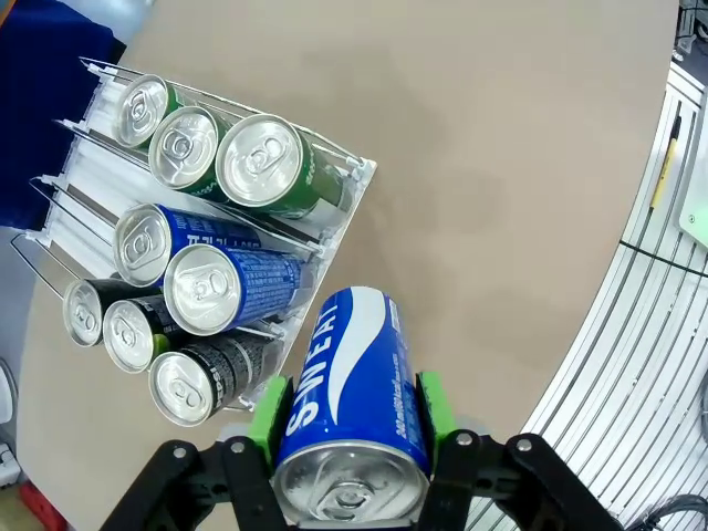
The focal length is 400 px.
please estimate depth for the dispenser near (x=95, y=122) 15.6 in.
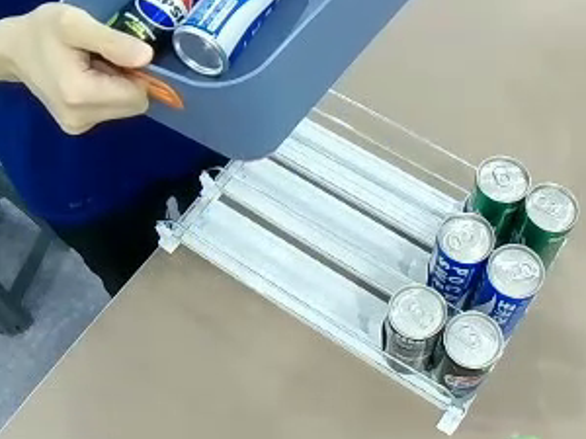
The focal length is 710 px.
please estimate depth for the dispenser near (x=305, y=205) 31.1 in.
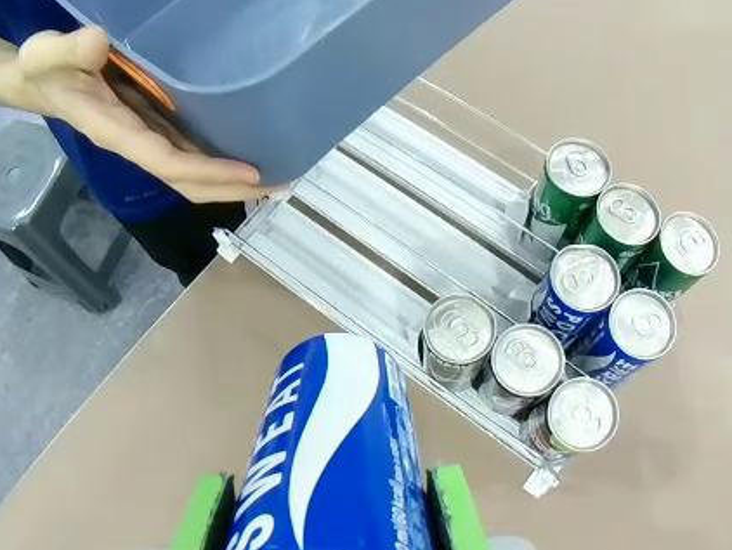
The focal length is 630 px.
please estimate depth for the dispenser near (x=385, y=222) 23.7 in.
